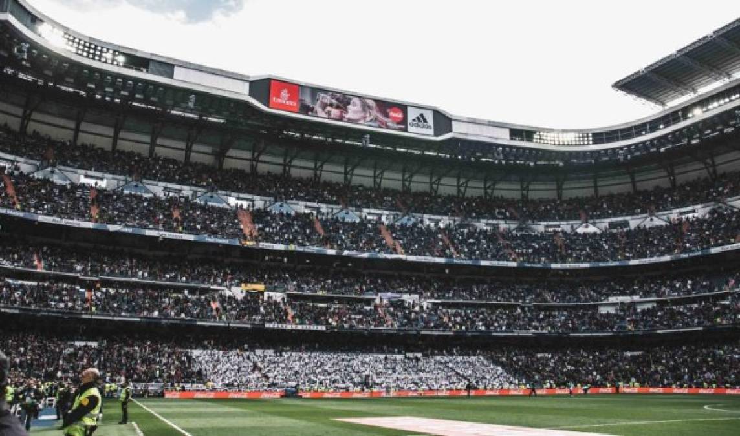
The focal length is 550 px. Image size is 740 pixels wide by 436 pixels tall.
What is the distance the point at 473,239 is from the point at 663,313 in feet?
75.1

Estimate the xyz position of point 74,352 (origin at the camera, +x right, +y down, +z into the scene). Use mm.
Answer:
(-23676, 10788, 43844)

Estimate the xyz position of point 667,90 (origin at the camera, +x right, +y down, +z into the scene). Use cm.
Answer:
(3781, -1621, 6956)

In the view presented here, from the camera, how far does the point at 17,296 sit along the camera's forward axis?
43812 millimetres

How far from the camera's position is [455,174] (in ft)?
250

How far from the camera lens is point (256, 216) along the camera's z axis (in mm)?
62500

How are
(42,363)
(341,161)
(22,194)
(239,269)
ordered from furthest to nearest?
1. (341,161)
2. (239,269)
3. (22,194)
4. (42,363)

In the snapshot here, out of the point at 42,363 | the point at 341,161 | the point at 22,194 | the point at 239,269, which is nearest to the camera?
the point at 42,363

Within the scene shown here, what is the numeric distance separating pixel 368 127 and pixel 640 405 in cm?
3988

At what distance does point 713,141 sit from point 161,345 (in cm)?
6283

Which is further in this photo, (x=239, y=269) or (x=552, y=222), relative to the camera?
(x=552, y=222)

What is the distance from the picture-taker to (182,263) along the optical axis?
5622 cm

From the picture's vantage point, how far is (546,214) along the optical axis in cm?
7562

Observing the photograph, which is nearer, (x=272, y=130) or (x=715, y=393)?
(x=715, y=393)

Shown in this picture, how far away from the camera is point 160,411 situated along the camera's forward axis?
1121 inches

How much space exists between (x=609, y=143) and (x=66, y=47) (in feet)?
205

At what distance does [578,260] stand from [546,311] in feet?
25.3

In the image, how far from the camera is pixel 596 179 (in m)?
77.1

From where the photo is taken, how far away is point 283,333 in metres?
55.7

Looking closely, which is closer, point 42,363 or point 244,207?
point 42,363

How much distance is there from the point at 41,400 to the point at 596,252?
60996 mm

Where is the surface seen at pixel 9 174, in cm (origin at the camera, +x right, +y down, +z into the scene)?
(-3378, -412, 5122)

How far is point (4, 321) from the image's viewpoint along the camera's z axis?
150 ft
